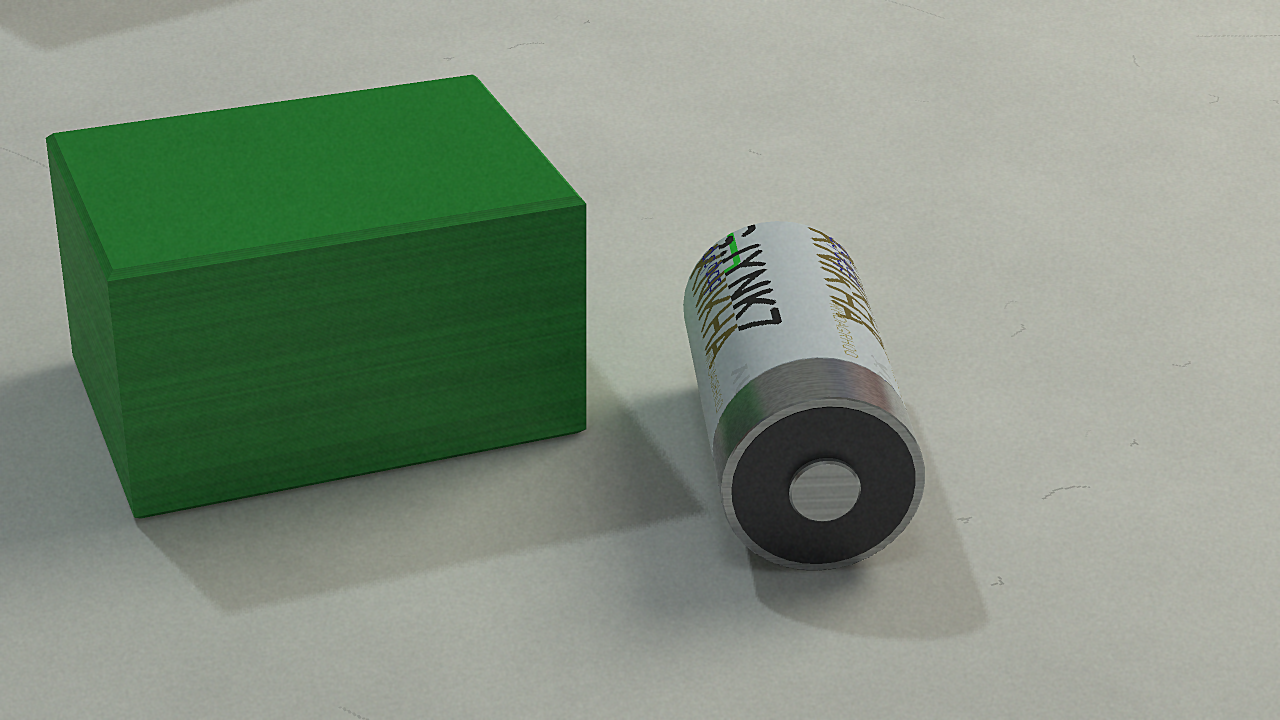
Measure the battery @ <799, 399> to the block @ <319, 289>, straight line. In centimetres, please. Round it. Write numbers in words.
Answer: six centimetres
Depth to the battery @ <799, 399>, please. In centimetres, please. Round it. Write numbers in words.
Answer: twenty-nine centimetres
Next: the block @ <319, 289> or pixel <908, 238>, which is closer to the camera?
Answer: the block @ <319, 289>
